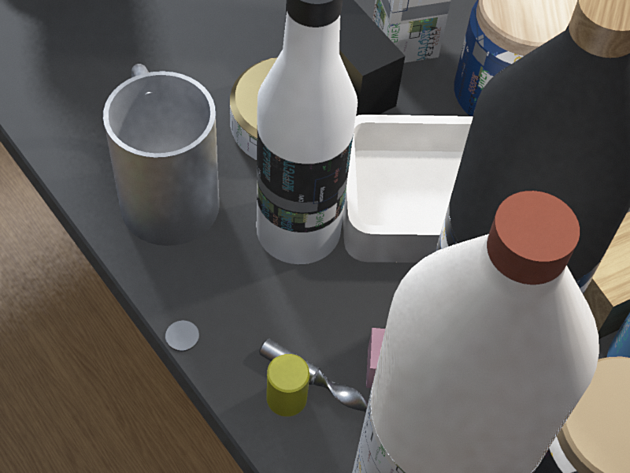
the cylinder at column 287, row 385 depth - 622 millimetres
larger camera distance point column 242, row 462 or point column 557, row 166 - point column 242, row 462
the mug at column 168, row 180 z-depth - 655 millimetres
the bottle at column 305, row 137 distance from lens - 599 millimetres
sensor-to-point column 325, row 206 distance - 663 millimetres
